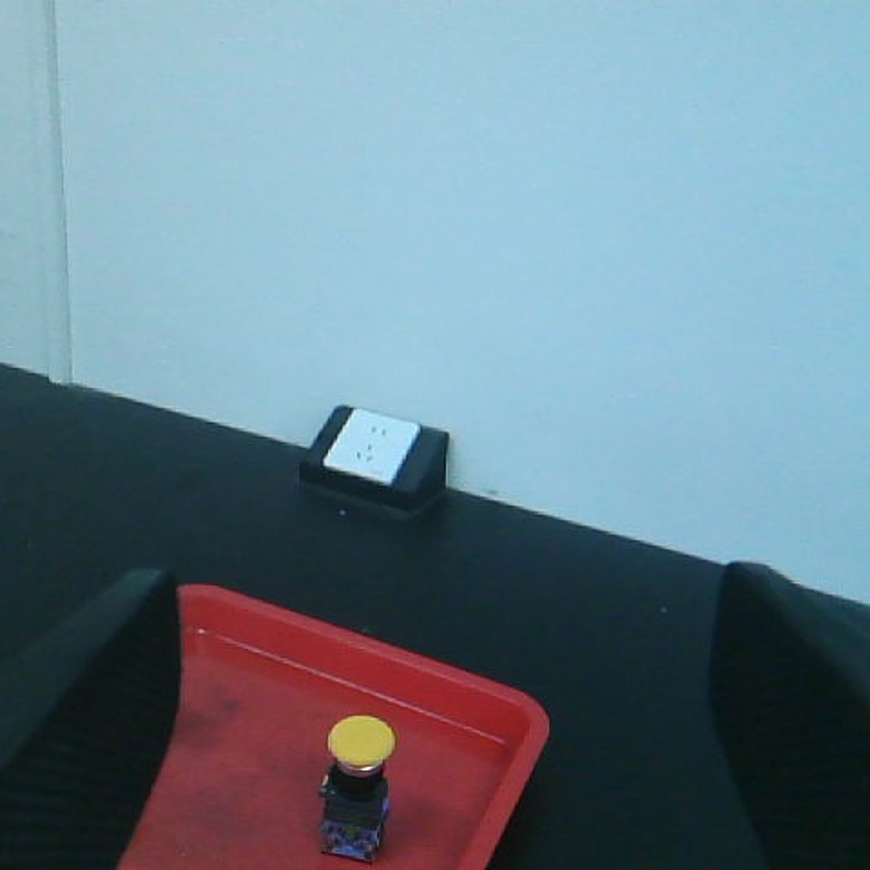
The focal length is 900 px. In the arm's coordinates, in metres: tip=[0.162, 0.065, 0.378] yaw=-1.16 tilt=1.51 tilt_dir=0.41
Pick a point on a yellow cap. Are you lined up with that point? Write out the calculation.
Yellow cap: at (361, 742)
Going straight down, the gripper lands: below the image
Error right in the image ≈ -0.015 m
Error up in the image ≈ 0.300 m
Image right, in the arm's axes = (cos(yaw), sin(yaw)) = (cos(-1.16), sin(-1.16)) = (0.399, -0.917)
Image up, in the arm's axes = (-sin(yaw), cos(yaw)) = (0.917, 0.399)
Move = error right · image right + error up · image up = -0.015 · (0.399, -0.917) + 0.300 · (0.917, 0.399) = (0.269, 0.133) m
Goal = tip + move = (0.162, 0.065) + (0.269, 0.133) = (0.431, 0.198) m
Distance to move = √(0.269² + 0.133²) = 0.300 m
Lined up (within 0.02 m)? 0.300 ≥ 0.02, so no
